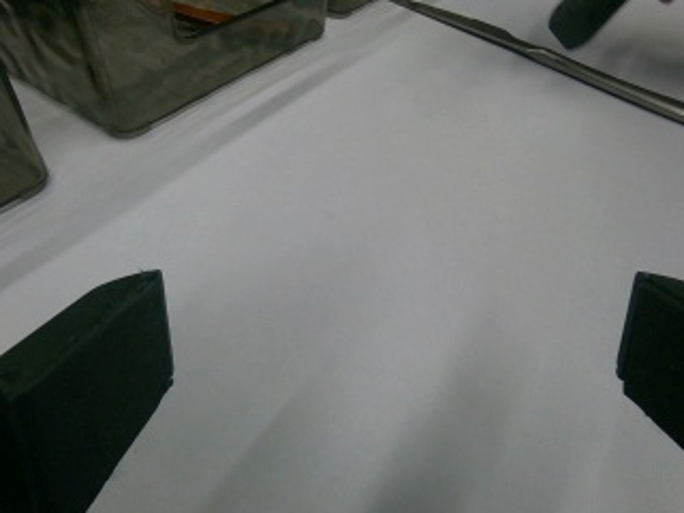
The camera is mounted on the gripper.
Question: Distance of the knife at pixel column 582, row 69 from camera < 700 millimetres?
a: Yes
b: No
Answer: a

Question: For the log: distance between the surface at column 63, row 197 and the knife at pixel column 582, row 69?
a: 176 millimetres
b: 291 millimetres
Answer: b

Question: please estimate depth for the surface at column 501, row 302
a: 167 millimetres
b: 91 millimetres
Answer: a

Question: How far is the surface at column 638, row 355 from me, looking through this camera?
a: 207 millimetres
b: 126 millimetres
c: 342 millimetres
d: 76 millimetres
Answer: d

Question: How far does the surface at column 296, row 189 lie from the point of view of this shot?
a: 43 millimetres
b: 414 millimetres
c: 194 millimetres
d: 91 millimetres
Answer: c

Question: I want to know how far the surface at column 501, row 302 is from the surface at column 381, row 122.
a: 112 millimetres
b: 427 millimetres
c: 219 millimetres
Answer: a

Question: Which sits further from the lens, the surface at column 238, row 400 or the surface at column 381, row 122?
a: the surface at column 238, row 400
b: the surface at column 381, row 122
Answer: b

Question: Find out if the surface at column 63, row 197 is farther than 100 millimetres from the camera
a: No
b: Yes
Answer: b

